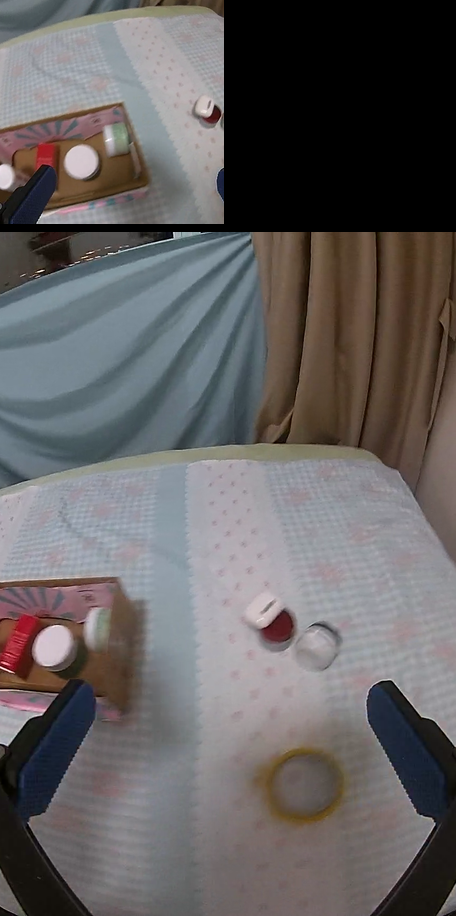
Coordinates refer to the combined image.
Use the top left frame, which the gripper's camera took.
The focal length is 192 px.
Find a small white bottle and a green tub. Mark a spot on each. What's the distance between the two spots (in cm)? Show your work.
Small white bottle: at (5, 176), depth ≈ 29.8 cm
Green tub: at (118, 139), depth ≈ 40.6 cm
Gap across the image ≈ 23.2 cm
Depth gap = 40.6 − 29.8 = 10.8 cm
Distance = √(gap across the image² + depth gap²) = √(23.2² + 10.8²) = 25.6 cm
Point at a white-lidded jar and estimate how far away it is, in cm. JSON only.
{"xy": [81, 162], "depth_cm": 38.7}
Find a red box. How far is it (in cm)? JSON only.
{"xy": [46, 155], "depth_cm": 39.9}
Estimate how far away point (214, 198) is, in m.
0.404
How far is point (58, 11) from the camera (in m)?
0.805
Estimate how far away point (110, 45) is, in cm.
64.1
